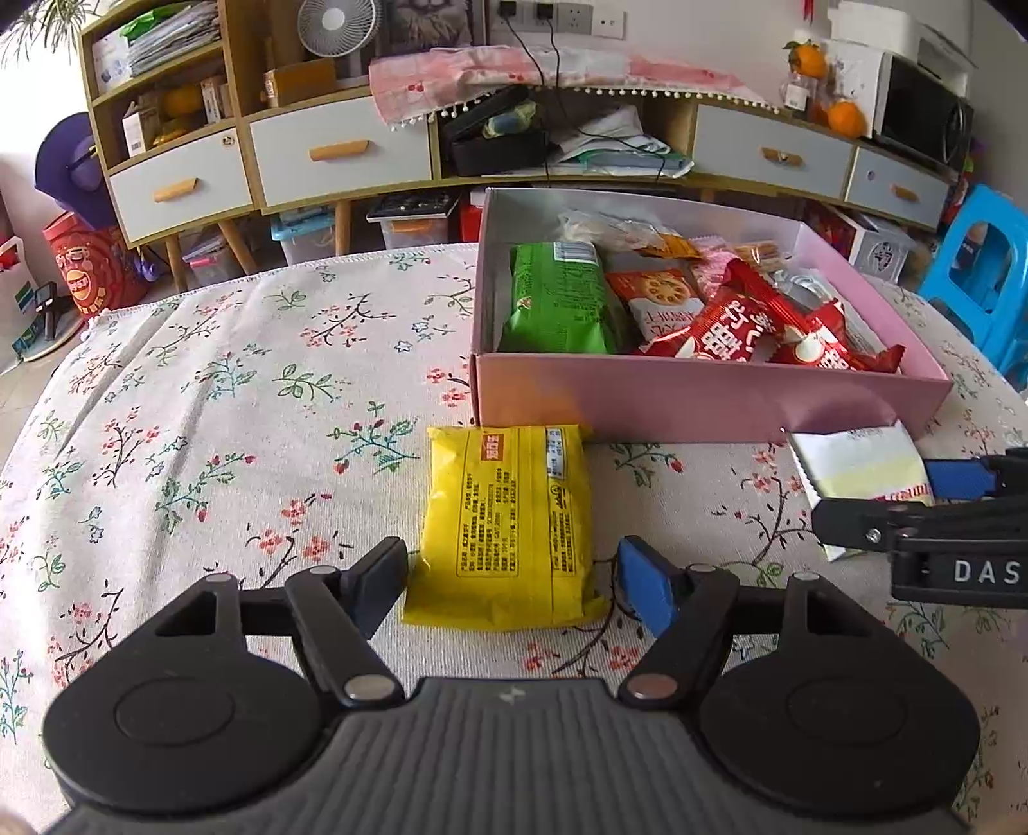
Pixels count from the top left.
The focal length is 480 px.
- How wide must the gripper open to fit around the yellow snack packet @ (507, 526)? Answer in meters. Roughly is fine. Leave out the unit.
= 0.05
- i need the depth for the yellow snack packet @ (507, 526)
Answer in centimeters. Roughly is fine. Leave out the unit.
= 15
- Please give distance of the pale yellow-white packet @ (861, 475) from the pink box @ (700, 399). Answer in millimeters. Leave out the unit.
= 86
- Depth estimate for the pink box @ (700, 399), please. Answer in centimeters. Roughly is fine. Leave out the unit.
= 18
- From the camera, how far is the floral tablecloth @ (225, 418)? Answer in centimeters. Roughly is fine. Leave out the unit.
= 21
